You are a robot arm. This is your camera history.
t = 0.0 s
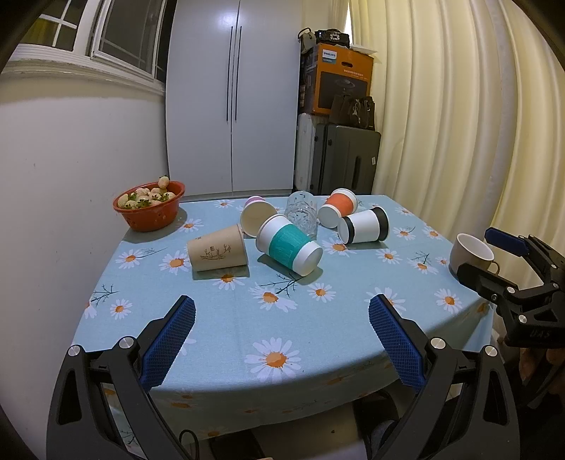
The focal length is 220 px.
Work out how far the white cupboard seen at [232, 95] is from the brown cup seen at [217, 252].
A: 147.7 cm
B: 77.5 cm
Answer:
A: 147.7 cm
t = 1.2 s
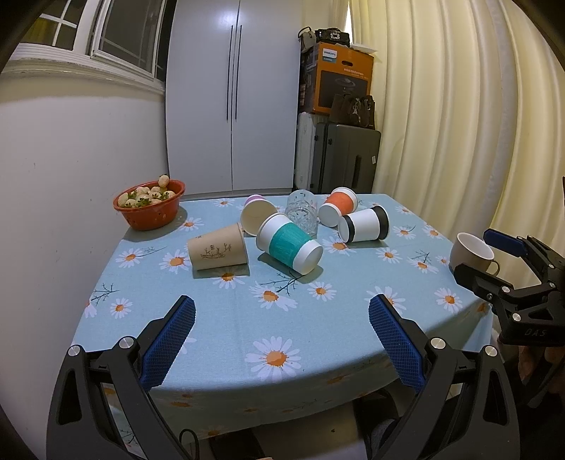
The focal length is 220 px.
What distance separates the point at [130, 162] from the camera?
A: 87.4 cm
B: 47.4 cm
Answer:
A: 87.4 cm
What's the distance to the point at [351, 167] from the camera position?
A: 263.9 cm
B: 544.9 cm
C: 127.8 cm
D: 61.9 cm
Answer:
C: 127.8 cm
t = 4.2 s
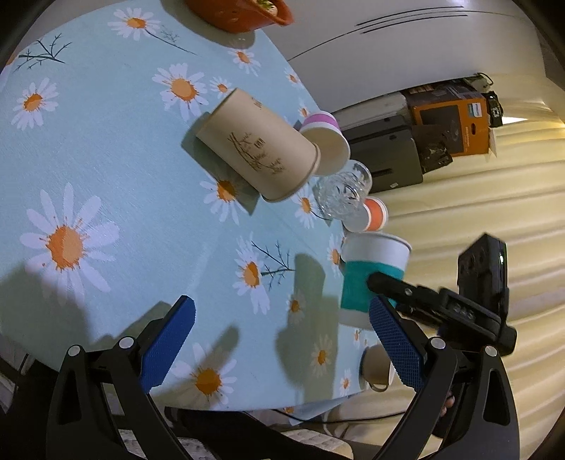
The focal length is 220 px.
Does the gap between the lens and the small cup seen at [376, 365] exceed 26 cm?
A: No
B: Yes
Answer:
B: Yes
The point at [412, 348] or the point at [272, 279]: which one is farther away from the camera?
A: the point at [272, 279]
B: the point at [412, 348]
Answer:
A: the point at [272, 279]
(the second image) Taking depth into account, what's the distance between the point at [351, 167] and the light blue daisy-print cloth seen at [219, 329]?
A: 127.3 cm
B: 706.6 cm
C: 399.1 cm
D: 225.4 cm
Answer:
A: 127.3 cm
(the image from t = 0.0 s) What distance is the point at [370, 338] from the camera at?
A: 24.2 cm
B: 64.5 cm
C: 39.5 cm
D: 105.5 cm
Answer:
A: 24.2 cm
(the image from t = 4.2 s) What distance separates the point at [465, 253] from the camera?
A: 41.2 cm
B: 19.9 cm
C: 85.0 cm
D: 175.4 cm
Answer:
B: 19.9 cm
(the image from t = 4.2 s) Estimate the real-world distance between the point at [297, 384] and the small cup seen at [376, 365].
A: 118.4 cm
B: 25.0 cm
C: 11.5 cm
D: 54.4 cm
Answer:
B: 25.0 cm
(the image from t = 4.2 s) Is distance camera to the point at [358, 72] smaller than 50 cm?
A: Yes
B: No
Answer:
B: No
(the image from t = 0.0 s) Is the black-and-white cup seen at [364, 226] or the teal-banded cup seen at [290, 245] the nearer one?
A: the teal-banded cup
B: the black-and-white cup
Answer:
A: the teal-banded cup
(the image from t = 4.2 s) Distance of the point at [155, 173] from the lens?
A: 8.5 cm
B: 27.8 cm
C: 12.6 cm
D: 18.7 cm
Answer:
C: 12.6 cm
